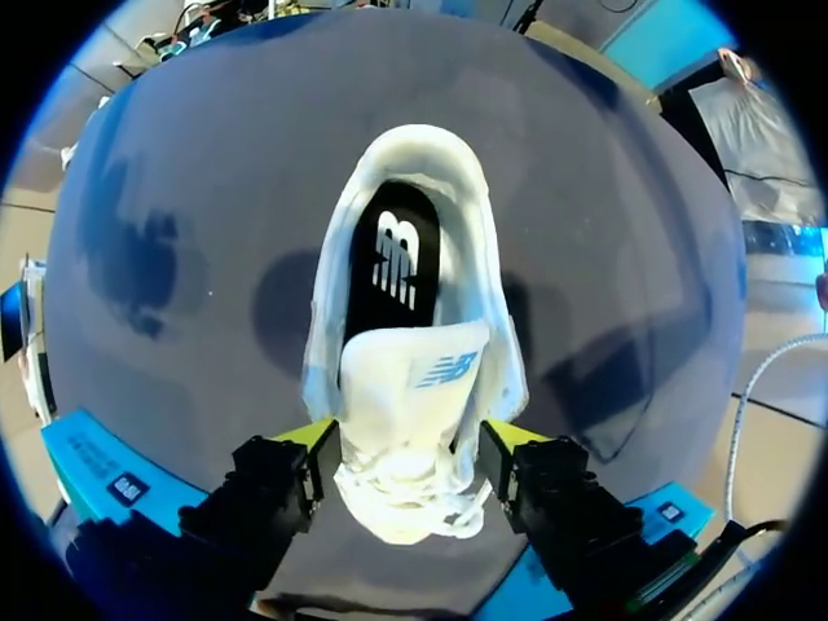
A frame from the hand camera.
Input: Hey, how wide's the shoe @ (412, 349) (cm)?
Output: 9.5
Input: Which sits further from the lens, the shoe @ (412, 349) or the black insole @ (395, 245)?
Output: black insole
